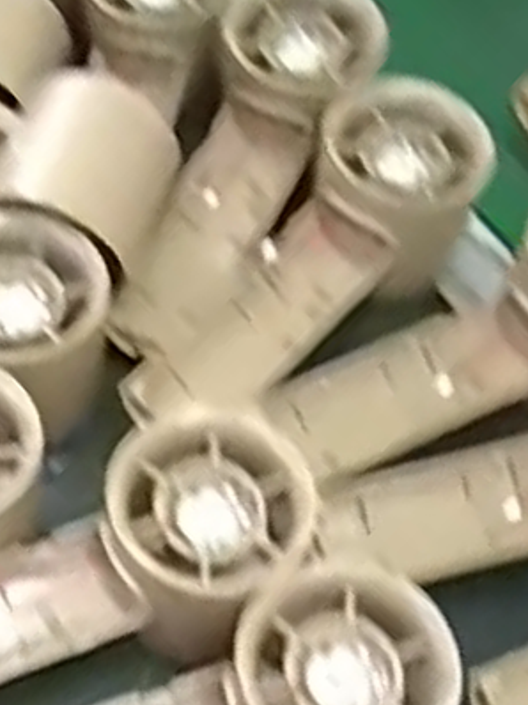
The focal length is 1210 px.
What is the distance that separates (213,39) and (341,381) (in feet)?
0.478

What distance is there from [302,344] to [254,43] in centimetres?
12.2

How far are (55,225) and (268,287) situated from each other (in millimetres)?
77

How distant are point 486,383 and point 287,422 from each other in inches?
2.69

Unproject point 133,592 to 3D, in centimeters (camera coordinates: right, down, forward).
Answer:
(-3.6, 6.7, 33.0)

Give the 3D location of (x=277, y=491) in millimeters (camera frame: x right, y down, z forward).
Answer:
(4, 40, 343)

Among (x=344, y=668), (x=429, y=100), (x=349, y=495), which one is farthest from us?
(x=429, y=100)

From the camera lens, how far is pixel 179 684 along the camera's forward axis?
1.050ft

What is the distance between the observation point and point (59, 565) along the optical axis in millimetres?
338

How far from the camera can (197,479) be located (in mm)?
340

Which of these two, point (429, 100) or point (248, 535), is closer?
point (248, 535)

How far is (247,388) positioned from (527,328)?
0.094 m

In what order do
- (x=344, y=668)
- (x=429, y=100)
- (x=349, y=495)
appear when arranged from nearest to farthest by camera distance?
(x=344, y=668), (x=349, y=495), (x=429, y=100)

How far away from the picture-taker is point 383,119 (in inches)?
16.97

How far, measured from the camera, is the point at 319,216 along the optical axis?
0.423 m

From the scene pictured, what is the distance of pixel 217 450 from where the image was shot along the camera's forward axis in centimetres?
34.4

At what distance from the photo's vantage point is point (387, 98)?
1.409ft

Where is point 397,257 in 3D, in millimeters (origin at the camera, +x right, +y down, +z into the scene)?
(45, -32, 420)

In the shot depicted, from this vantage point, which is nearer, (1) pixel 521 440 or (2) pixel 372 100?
(1) pixel 521 440

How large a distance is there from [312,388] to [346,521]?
0.045 meters

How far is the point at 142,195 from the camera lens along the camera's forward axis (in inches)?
16.27

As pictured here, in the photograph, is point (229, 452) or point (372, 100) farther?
point (372, 100)

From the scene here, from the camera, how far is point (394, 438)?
15.02 inches
